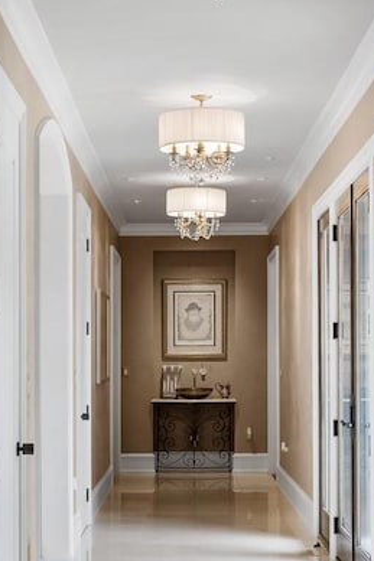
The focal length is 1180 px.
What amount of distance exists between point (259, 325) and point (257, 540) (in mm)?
5510

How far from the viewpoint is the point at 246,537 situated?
26.8 ft

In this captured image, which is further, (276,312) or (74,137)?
(276,312)

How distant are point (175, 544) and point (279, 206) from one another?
4.61 m

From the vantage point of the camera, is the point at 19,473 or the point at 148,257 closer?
the point at 19,473

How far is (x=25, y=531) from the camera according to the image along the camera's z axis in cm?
519

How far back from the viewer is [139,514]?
30.7ft

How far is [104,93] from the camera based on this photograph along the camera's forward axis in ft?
22.3

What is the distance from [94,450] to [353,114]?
157 inches

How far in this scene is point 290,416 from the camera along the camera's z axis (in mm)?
10604

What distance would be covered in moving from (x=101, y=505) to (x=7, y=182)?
5.46m

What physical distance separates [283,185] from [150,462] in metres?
4.19

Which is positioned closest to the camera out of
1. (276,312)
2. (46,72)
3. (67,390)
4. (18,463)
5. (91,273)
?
(18,463)

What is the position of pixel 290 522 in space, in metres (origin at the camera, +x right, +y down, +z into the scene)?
(0.80, 1.87, 9.02)

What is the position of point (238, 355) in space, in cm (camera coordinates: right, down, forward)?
(59, 86, 1341)

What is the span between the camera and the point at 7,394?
4.81 m

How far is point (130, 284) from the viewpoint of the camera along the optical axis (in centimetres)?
1334

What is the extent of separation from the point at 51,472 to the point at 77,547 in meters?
0.63

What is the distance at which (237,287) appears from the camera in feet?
44.0

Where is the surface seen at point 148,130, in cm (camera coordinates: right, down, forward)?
(-26, -100, 794)

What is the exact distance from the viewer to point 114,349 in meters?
12.4

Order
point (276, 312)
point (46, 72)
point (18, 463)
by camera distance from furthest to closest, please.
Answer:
point (276, 312) → point (46, 72) → point (18, 463)

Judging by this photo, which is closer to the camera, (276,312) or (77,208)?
(77,208)
